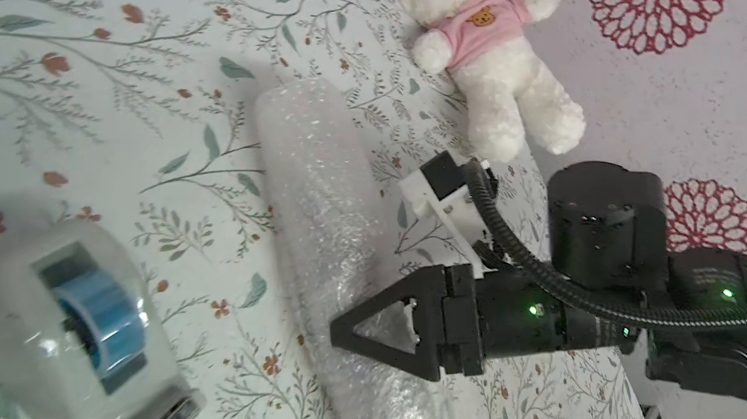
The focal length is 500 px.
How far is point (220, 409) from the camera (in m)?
0.29
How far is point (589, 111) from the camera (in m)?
0.84
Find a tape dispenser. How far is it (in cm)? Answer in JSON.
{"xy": [59, 322], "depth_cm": 21.8}
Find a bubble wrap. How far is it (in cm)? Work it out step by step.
Location: (331, 223)
Edges: (297, 301), (393, 271)
Apparent size = sqrt((393 - 297)**2 + (301 - 271)**2) = 101 px
True size ~ 7.8 cm
Distance = focal length * true size / apparent size = 500 * 7.8 / 101 = 38.6 cm
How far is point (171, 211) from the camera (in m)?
0.32
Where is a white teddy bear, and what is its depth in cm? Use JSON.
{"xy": [474, 44], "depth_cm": 65.7}
